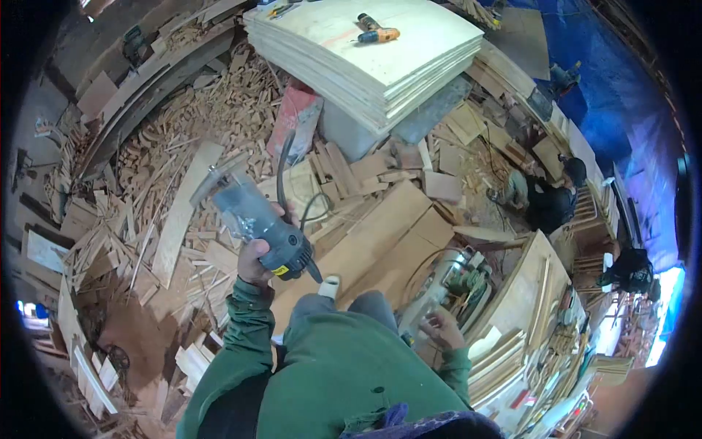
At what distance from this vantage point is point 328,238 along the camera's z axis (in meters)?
1.469

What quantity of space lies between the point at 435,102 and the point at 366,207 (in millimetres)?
828

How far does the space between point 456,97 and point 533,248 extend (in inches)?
36.24

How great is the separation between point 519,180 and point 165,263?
294.5 centimetres

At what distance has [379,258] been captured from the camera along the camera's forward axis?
1.365 m

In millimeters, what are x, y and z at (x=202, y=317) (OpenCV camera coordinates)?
(-1125, 825, 1335)

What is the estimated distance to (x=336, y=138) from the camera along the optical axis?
1.519 meters

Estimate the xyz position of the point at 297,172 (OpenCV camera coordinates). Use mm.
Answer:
(-352, -265, 1536)

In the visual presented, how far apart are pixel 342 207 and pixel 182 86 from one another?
1.965 meters

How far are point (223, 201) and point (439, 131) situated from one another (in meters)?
1.835

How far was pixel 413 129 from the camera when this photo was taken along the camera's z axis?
2.938 ft

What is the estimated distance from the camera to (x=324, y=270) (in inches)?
55.26

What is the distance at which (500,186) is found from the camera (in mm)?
1735

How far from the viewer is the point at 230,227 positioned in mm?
276

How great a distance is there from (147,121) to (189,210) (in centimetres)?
128.0

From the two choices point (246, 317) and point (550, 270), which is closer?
point (246, 317)

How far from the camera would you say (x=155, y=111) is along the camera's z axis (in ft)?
4.946

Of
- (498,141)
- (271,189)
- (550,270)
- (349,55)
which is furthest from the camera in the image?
(498,141)

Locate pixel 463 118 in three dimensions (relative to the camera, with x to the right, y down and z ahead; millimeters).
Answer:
(1078, -863, 1768)

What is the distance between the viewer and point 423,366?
0.925ft

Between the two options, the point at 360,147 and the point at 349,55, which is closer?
the point at 349,55

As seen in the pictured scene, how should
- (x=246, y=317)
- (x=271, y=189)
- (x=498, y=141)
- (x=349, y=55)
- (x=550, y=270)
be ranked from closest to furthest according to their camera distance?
1. (x=246, y=317)
2. (x=349, y=55)
3. (x=550, y=270)
4. (x=271, y=189)
5. (x=498, y=141)

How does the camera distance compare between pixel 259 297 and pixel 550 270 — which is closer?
pixel 259 297
